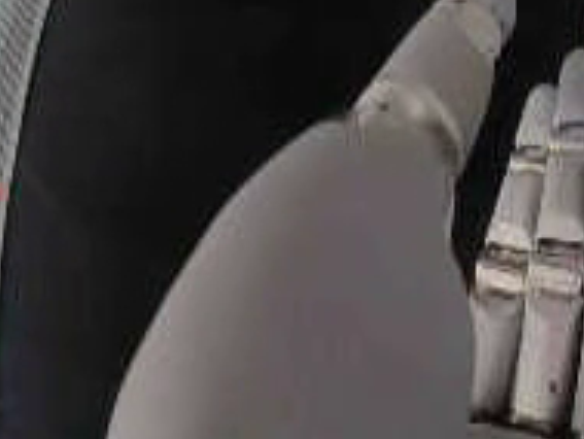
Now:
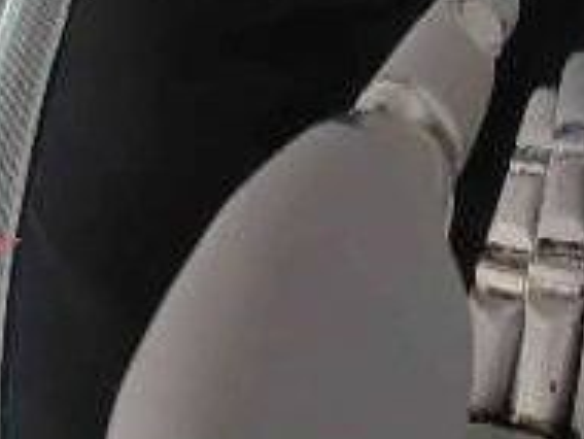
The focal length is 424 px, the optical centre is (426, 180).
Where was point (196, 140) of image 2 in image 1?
[191, 84]
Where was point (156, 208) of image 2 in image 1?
[151, 151]
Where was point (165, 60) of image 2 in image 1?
[160, 6]
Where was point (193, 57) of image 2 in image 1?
[188, 2]
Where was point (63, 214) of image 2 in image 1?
[58, 161]
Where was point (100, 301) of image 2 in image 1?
[95, 244]
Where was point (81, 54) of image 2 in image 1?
[76, 2]
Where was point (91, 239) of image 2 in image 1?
[86, 184]
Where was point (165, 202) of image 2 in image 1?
[160, 145]
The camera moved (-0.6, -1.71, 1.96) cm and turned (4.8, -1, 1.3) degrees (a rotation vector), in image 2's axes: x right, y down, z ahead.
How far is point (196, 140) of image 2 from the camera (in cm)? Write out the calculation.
In image 1: (191, 84)
Lens distortion: too large to triangulate
Depth by eye: about 83.1 cm
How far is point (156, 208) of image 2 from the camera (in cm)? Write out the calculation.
In image 1: (151, 151)
Lens distortion: too large to triangulate
Depth by eye: about 80.1 cm
